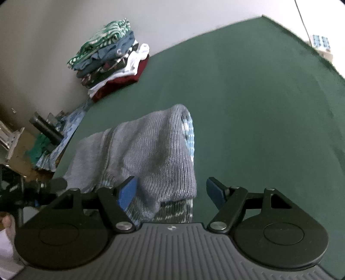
- I'm trying to figure out if point column 241, row 30 or the table at column 258, row 86 is closer to the camera. Which?
- The table at column 258, row 86.
- Point column 206, row 96 is how far from the camera? No need to be exact.
- Around 0.26 m.
- Find the distance between the dark tube at column 45, row 129 and the camera. No need to be exact.
- Around 0.56 m.
